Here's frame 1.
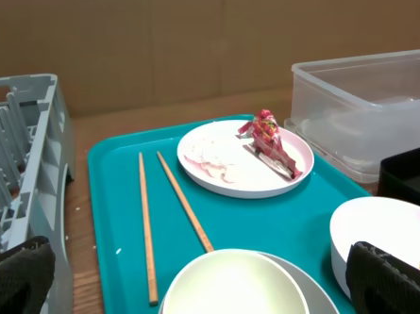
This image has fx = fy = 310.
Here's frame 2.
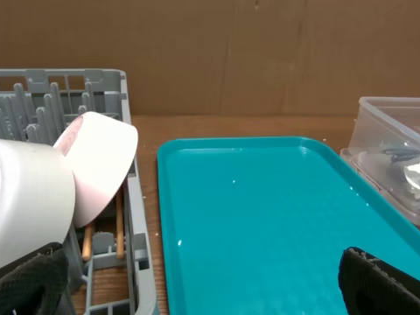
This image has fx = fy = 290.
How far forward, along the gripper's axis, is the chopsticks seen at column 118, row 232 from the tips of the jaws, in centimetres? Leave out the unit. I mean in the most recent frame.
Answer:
15.1
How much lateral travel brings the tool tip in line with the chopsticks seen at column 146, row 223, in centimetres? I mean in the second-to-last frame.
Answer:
6.0 to the left
